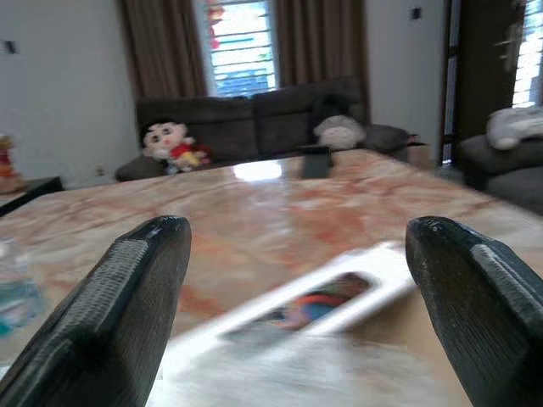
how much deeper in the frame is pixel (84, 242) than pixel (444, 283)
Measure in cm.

43.7

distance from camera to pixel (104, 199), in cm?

79.0

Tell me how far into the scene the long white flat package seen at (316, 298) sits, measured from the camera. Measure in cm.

26.8

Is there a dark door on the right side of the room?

Yes, there is.

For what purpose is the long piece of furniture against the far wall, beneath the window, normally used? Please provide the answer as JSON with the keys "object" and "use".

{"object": "sofa", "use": "seating people"}

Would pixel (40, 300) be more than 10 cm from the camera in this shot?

yes

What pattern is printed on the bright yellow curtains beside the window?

The curtains beside the window are brown rather than bright yellow, and they appear plain.

